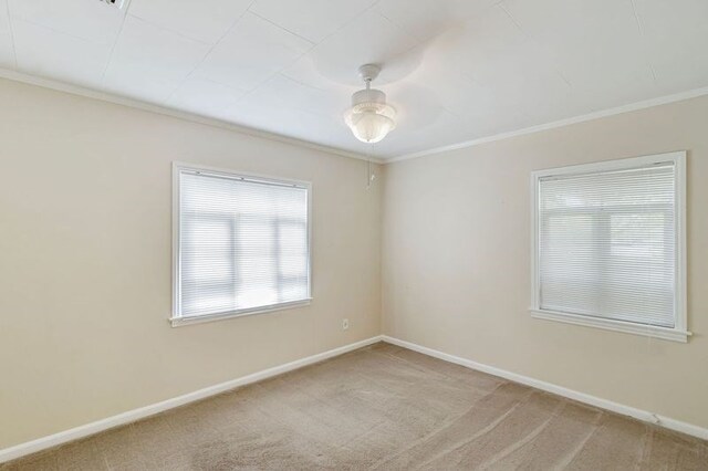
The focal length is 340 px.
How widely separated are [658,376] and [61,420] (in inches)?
180

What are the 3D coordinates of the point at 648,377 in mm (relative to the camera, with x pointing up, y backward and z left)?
(-1157, -2732, -2400)

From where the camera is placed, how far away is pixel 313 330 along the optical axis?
13.1ft

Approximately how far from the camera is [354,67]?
2.13 meters

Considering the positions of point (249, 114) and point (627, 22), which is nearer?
point (627, 22)

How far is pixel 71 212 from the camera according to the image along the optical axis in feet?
8.13

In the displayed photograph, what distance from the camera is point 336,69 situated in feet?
7.07

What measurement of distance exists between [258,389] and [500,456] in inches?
85.8

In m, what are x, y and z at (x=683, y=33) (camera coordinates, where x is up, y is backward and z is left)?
(1.08, -1.79, -1.76)

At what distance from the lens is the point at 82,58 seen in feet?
6.82

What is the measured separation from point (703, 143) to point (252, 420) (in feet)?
13.5

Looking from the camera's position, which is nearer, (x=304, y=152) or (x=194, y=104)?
(x=194, y=104)

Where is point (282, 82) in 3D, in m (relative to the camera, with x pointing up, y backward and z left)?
(1.08, -2.38, 0.50)

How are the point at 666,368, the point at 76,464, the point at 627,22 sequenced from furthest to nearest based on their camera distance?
the point at 666,368
the point at 76,464
the point at 627,22

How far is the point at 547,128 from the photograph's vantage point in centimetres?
328

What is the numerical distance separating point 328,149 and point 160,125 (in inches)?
71.6

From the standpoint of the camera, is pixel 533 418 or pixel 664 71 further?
pixel 533 418

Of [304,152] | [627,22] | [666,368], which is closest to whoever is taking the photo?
[627,22]

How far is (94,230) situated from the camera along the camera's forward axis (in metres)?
2.58

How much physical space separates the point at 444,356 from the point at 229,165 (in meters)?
3.28

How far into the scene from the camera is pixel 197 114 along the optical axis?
3035 mm

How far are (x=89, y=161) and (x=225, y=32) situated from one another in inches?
63.6

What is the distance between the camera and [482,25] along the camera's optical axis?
1729 millimetres
